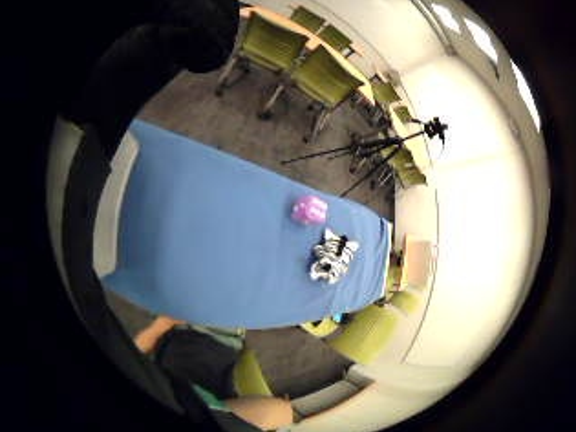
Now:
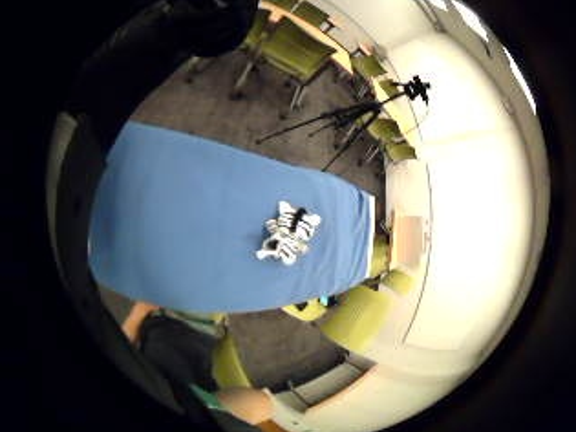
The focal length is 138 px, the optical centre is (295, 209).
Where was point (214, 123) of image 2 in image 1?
[243, 140]
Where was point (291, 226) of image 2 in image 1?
[337, 251]
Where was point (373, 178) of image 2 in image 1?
[384, 201]
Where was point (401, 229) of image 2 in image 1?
[411, 253]
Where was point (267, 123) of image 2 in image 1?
[292, 145]
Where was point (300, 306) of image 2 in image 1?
[315, 323]
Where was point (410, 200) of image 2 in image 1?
[419, 225]
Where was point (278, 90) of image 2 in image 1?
[302, 113]
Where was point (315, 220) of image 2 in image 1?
[355, 247]
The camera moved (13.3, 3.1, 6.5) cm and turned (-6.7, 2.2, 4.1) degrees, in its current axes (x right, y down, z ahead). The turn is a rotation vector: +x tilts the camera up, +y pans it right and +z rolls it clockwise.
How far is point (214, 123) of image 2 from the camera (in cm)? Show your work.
Match in image 1: (243, 140)
Lens distortion: too large to triangulate
Estimated depth ≈ 90.3 cm
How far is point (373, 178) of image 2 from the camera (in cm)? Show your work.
Match in image 1: (384, 201)
Lens distortion: too large to triangulate
Estimated depth ≈ 208.9 cm
